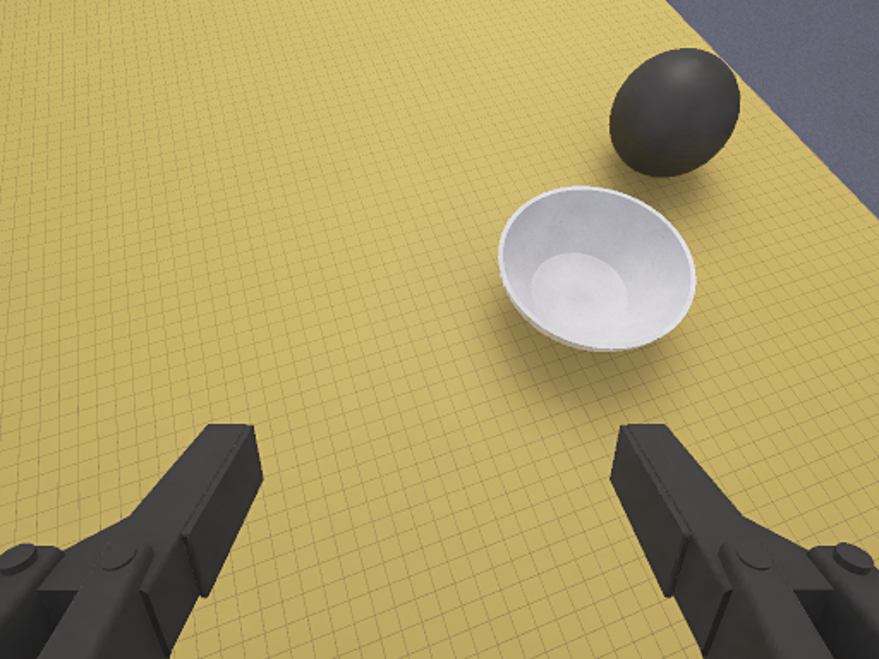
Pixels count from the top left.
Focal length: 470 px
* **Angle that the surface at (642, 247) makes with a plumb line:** 35°
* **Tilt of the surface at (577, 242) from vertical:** 45°
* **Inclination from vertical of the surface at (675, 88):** 55°
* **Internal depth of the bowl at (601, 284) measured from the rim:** 29 millimeters
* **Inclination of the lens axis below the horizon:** 63°
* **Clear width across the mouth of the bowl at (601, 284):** 88 millimeters
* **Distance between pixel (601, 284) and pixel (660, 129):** 85 millimeters
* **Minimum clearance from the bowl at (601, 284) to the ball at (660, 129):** 36 millimeters
